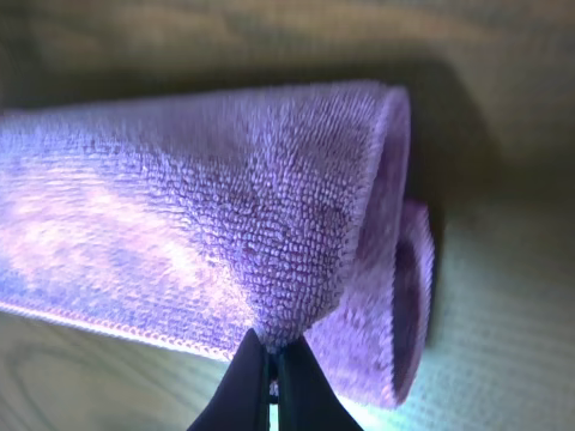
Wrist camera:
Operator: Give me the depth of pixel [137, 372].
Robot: In camera coordinates, pixel [137, 372] has a depth of 20.9cm.
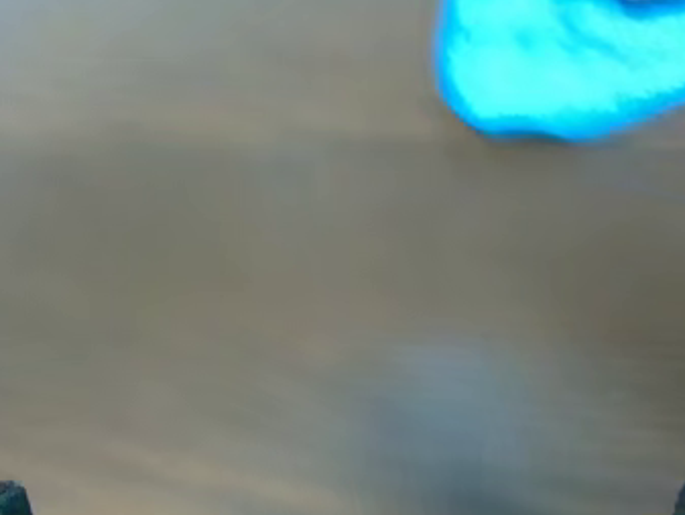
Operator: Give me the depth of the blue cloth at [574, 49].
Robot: In camera coordinates, the blue cloth at [574, 49] has a depth of 31.7cm.
